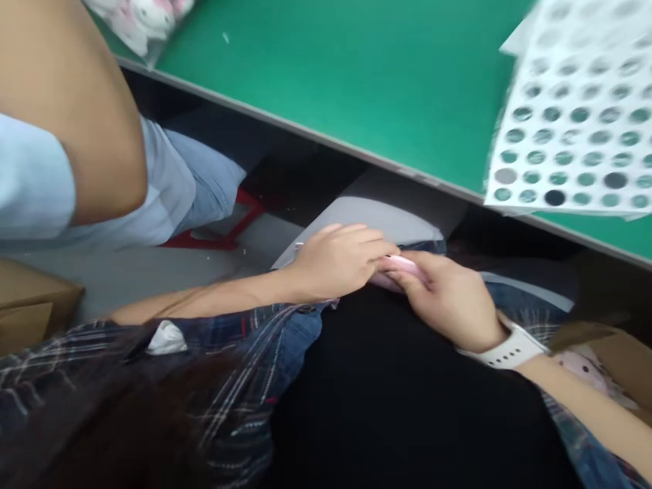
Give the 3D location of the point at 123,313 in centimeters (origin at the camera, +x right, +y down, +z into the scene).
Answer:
(-20.9, 9.4, 22.8)

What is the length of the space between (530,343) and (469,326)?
1.75 inches

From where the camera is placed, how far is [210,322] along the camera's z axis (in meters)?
0.169

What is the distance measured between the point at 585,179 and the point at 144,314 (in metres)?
0.418

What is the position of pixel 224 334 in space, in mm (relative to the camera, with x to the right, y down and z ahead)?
(-68, 79, 155)

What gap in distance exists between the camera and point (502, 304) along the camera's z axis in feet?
1.310

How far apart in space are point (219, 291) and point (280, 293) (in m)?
0.074

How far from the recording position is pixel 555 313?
404 millimetres

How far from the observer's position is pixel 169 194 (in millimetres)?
337

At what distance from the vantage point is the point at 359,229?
0.256m

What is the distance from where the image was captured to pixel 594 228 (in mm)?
214

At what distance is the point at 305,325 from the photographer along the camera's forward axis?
153 mm

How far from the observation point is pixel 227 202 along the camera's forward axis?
0.434 meters

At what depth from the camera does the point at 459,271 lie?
0.238 metres

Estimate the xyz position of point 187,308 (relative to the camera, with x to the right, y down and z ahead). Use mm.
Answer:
(-137, 83, 224)
